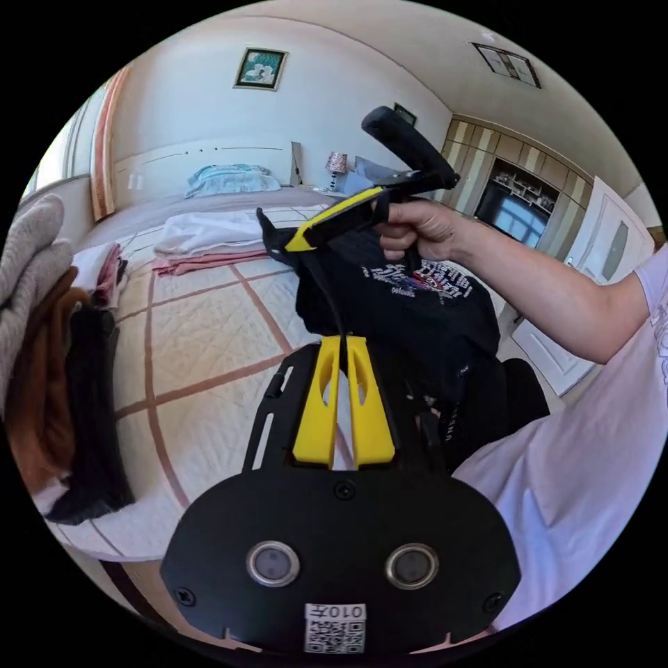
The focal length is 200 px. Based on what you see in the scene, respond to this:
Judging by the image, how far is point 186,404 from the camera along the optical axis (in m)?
0.159

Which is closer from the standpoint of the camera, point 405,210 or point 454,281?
point 405,210

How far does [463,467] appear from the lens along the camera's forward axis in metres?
0.203

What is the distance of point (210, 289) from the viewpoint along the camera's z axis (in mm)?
284

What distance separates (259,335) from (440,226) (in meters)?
0.249

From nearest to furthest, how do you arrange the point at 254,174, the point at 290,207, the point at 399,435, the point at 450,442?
1. the point at 399,435
2. the point at 450,442
3. the point at 290,207
4. the point at 254,174

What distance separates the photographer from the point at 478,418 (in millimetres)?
281

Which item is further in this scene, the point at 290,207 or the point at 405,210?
the point at 290,207

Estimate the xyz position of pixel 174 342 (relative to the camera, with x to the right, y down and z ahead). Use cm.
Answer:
(-21.0, 0.1, 20.2)

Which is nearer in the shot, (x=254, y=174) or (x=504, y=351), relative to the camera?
(x=254, y=174)

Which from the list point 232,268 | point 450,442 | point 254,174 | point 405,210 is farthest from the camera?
point 254,174

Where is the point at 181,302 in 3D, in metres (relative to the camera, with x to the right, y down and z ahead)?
(-0.246, -0.061, 0.251)

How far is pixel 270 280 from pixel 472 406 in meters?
0.442

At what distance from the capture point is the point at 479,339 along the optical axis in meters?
0.382

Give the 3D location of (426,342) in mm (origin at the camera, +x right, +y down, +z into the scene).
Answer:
(154, 3, 313)

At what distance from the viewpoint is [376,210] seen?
159 millimetres

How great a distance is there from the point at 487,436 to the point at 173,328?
510mm

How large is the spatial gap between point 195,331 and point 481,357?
55.1 cm

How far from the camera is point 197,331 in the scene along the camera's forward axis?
221 mm

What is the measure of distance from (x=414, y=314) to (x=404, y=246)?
0.520 feet

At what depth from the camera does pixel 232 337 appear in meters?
0.226

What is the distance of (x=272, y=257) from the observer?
359mm

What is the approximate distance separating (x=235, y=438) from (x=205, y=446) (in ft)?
0.103
